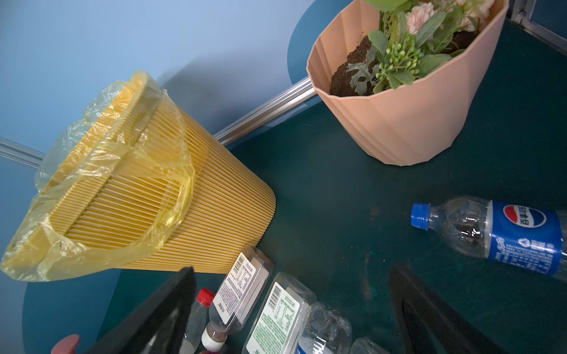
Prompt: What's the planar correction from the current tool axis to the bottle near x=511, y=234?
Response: Move 21.2cm to the right and 5.3cm down.

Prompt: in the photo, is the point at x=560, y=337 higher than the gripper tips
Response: No.

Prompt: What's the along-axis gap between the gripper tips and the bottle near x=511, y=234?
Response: Still 7.2cm.

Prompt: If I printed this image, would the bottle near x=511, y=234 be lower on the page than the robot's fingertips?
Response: No.

